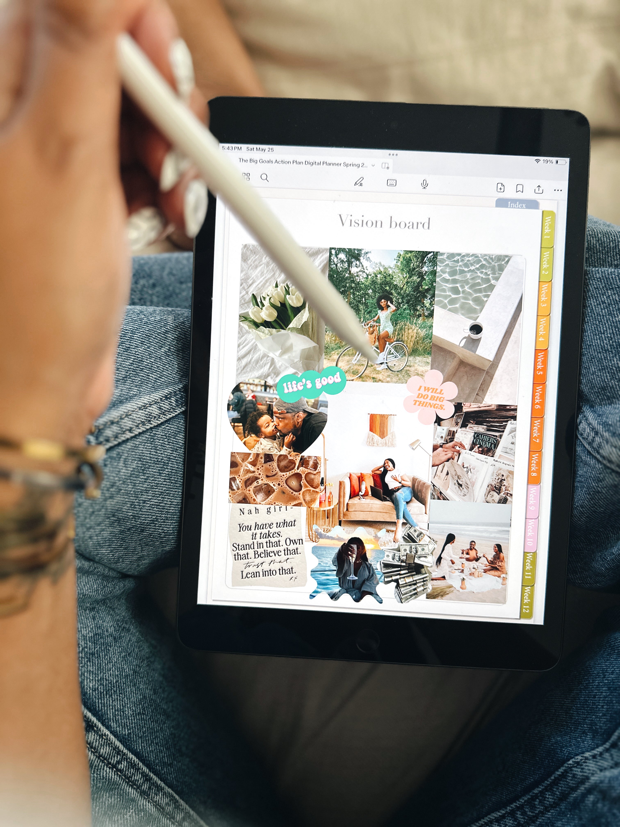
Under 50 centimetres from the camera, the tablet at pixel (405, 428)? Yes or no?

yes

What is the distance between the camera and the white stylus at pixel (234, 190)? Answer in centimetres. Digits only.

18.4

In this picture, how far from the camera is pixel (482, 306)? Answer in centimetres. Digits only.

29.9

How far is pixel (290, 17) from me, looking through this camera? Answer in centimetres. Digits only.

42.6

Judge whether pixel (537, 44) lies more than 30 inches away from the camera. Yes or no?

no

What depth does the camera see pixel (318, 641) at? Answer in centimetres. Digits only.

31.4

